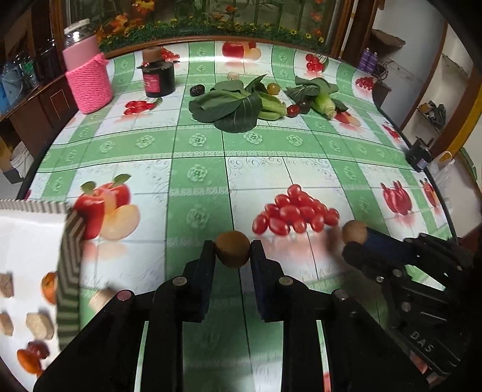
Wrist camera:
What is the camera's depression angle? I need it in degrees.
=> About 56 deg.
